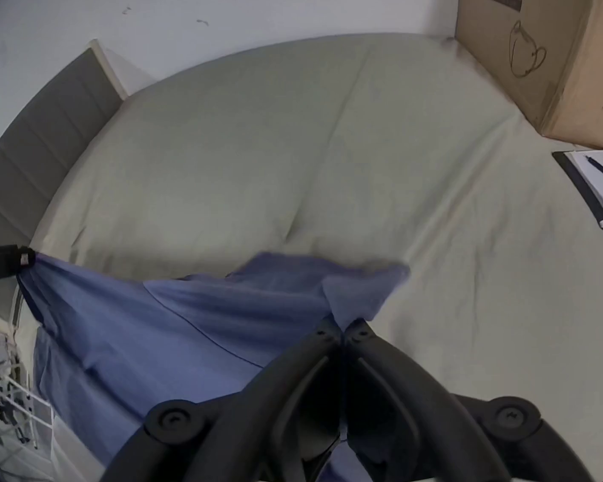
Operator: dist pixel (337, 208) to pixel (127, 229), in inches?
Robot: approx. 14.0 in
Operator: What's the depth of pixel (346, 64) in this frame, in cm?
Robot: approx. 46.8 cm
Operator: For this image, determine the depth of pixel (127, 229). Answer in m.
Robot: approx. 0.358 m
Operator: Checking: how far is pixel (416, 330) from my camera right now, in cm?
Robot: approx. 20.0 cm
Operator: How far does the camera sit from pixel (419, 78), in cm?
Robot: approx. 38.8 cm
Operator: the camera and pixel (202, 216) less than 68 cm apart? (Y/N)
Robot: Y
